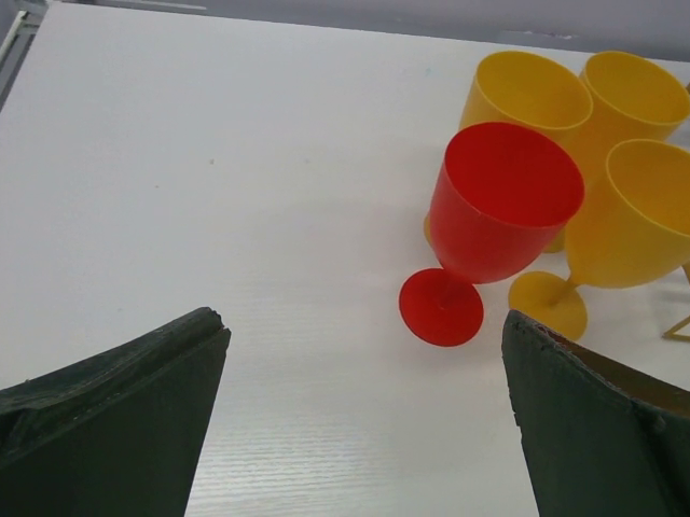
Q1. Compute the distance along the gripper's forward axis from the finger tips to the red cup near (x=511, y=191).
[A] 266 millimeters
[B] 153 millimeters
A1. B

Q2. Should the end effector go left or right so it's aligned with the red cup?
[A] right
[B] left
A2. A

